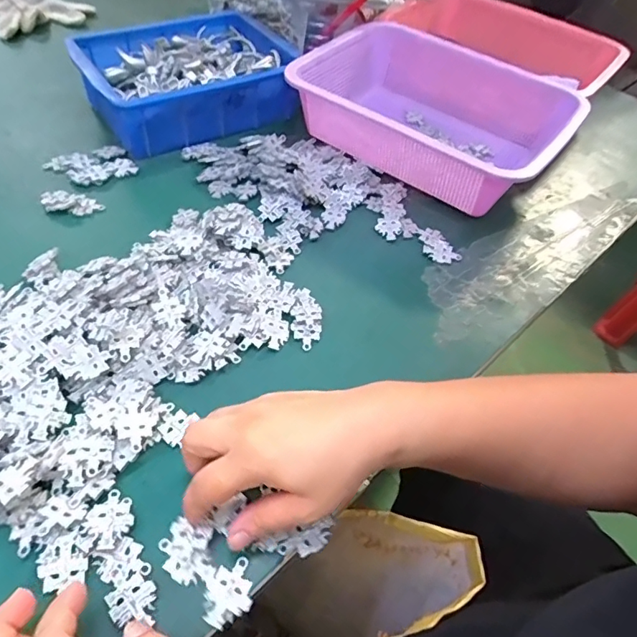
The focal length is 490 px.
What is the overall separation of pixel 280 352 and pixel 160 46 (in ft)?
1.357

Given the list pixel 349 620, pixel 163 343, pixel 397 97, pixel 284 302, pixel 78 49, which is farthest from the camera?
pixel 397 97

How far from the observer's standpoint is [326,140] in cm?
60.0

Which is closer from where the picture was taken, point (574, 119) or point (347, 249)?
point (347, 249)

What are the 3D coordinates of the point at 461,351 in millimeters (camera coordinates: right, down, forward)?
(124, 28, 430)

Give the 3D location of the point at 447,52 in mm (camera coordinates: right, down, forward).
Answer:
(168, -347, 644)

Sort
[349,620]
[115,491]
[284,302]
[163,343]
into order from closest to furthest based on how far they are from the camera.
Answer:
[115,491] < [163,343] < [284,302] < [349,620]

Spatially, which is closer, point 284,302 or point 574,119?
point 284,302

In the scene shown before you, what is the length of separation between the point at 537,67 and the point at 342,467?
79.4cm

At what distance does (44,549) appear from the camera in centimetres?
29.2

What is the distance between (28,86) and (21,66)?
0.058 meters

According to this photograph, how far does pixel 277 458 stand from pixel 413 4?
0.686 meters

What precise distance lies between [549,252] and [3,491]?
1.694ft

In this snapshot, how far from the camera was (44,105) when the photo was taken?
602mm

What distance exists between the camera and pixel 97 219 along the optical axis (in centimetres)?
48.4

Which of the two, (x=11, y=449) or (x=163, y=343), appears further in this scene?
(x=163, y=343)

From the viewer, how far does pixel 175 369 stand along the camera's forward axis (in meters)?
0.374

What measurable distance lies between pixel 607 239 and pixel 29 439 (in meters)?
0.586

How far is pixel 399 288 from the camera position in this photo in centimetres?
46.3

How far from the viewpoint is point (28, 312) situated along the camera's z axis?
37.1cm

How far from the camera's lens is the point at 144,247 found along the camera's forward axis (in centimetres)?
44.6

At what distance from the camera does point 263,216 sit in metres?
0.503

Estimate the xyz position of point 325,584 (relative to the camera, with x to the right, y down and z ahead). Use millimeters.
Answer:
(8, 315, 585)
